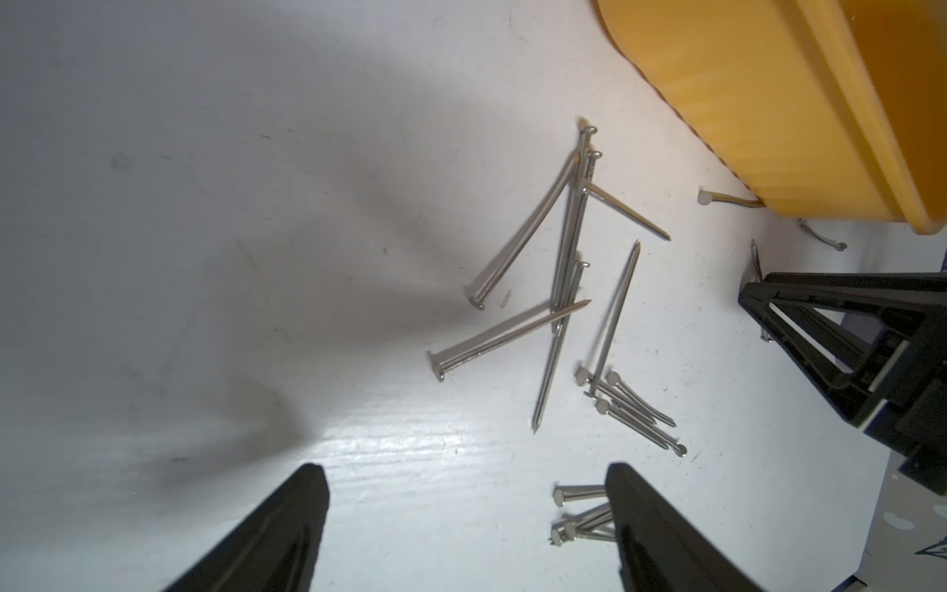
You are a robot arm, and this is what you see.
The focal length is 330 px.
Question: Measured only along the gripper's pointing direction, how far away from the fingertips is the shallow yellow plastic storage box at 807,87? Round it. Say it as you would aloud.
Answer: eight centimetres

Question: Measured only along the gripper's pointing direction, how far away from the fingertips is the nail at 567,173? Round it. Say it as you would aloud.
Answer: eight centimetres

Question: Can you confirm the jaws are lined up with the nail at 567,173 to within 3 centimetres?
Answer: no

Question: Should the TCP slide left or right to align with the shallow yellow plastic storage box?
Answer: right

